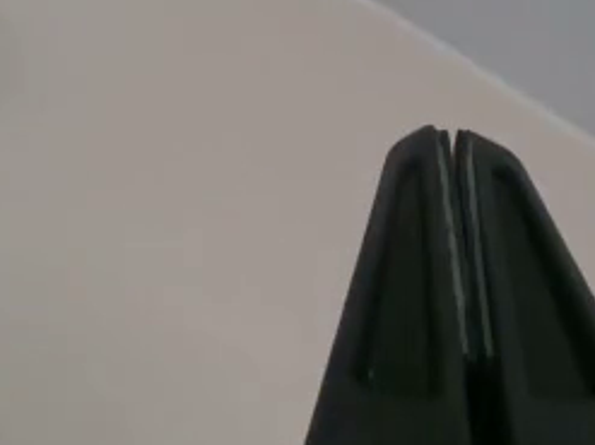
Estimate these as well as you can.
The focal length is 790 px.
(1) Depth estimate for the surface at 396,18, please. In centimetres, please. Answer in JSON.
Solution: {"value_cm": 64.1}
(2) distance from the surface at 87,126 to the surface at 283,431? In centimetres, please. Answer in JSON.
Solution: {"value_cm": 19.7}
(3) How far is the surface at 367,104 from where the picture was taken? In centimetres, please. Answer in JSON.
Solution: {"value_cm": 54.5}
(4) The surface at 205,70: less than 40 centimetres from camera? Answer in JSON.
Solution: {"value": false}
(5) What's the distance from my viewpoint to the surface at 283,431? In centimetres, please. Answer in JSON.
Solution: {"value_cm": 36.0}
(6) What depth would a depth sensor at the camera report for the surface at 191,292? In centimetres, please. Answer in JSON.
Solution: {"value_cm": 39.3}
